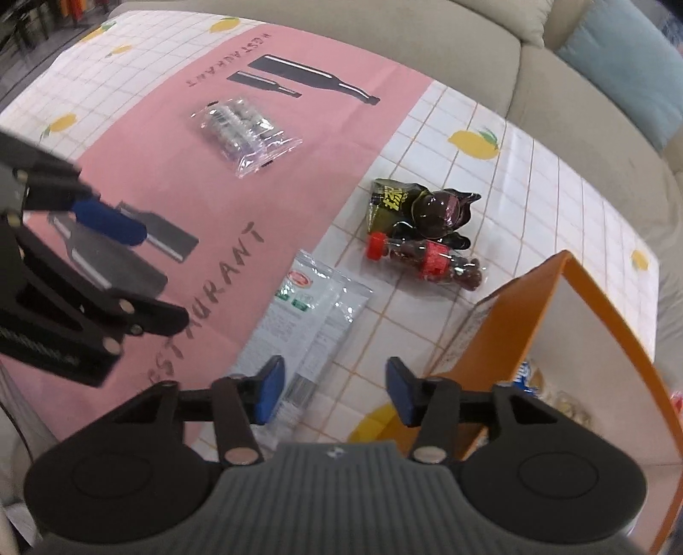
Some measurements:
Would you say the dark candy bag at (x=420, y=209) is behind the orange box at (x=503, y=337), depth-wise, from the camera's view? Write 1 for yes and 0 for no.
1
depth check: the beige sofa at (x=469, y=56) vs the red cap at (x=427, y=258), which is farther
The beige sofa.
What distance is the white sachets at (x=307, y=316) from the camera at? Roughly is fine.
23 cm.
